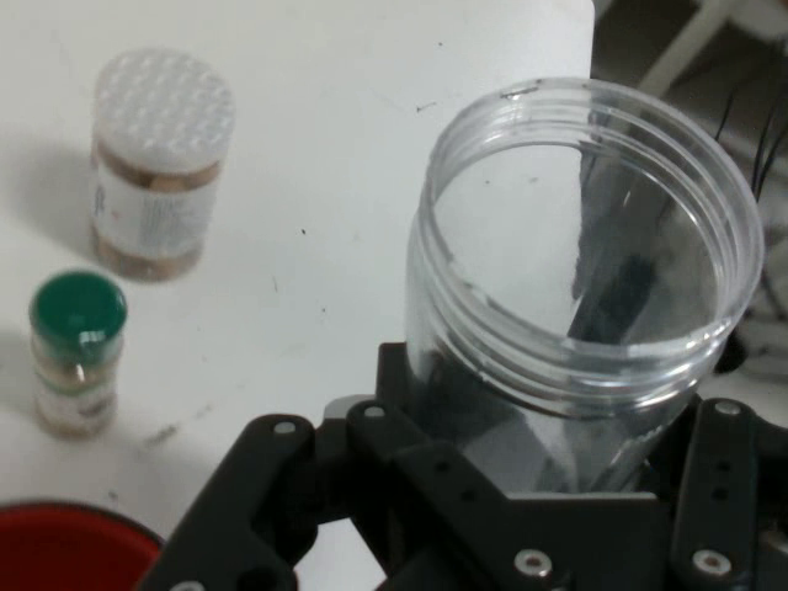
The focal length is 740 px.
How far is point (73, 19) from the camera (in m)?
0.510
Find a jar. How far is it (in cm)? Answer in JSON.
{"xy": [163, 110], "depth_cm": 34.9}
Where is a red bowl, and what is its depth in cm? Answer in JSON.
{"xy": [58, 547], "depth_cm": 31.1}
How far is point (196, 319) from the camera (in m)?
0.433
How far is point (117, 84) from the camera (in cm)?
34.6
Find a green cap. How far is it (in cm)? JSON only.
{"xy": [78, 308], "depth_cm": 30.5}
